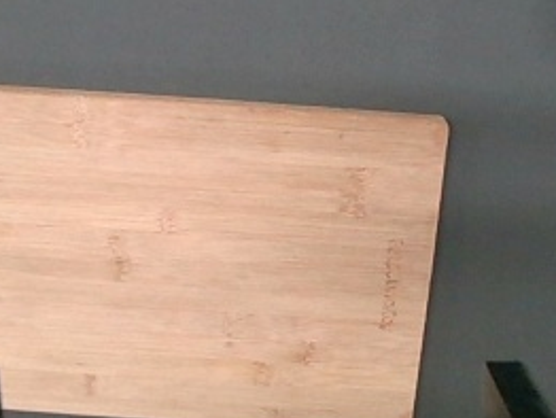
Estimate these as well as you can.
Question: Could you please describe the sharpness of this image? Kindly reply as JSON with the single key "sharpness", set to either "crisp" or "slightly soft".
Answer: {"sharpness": "slightly soft"}

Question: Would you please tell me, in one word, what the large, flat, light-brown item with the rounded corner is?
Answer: Board

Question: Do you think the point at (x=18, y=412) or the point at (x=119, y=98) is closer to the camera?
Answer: the point at (x=119, y=98)

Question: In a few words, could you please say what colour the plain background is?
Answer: Dark grey

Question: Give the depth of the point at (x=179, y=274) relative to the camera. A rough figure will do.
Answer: 573 millimeters

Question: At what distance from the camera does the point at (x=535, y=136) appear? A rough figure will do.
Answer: 542 millimeters

